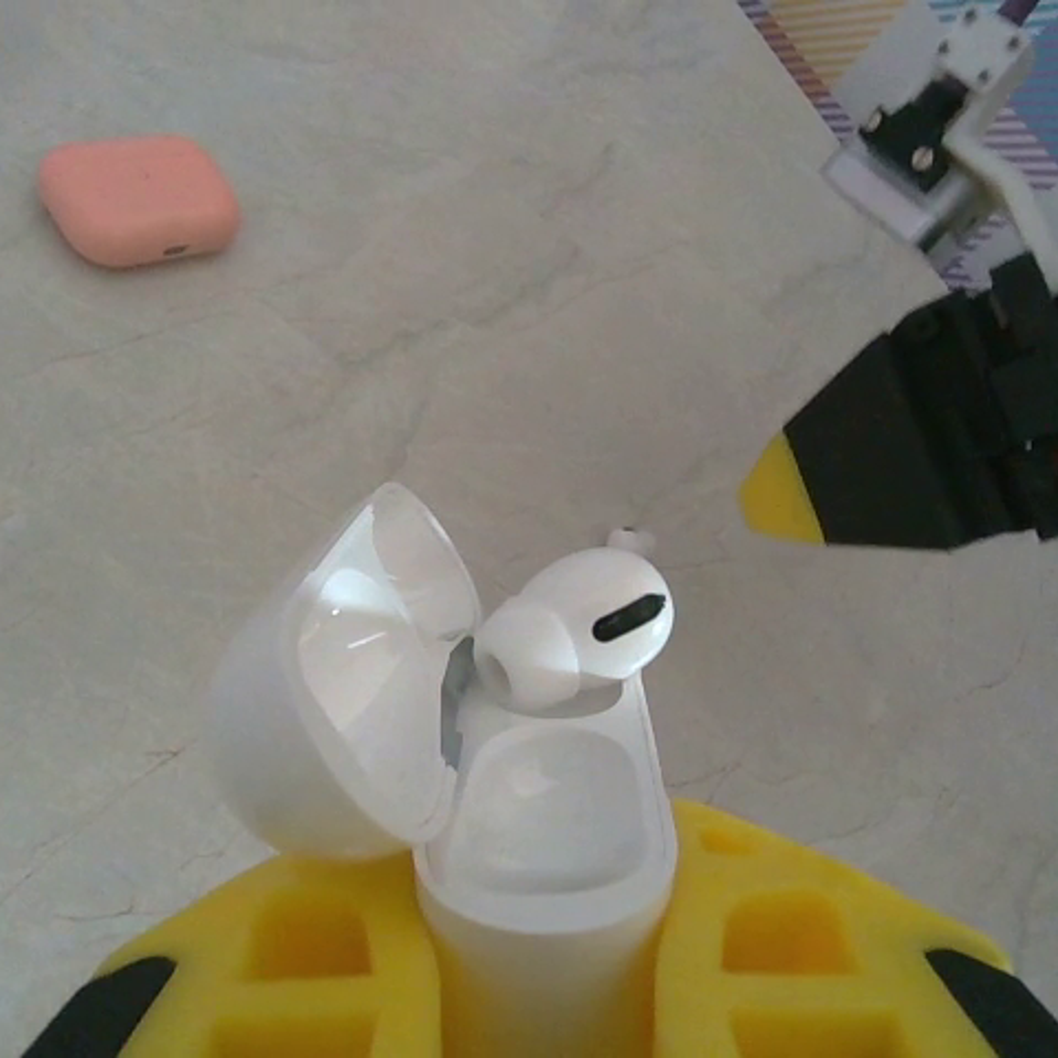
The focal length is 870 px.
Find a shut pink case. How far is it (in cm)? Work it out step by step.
Location: (137, 197)
Opposite edges: (46, 210), (235, 193)
Apparent span = √((235 - 46)² + (210 - 193)²) = 190 px
Physical span ≈ 6.1 cm
Distance = focal length × physical span / apparent span = 870 × 6.1 / 190 = 27.9 cm
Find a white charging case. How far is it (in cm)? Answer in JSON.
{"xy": [552, 849], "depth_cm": 6.8}
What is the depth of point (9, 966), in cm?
19.5
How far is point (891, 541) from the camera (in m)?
0.231
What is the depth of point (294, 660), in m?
0.060
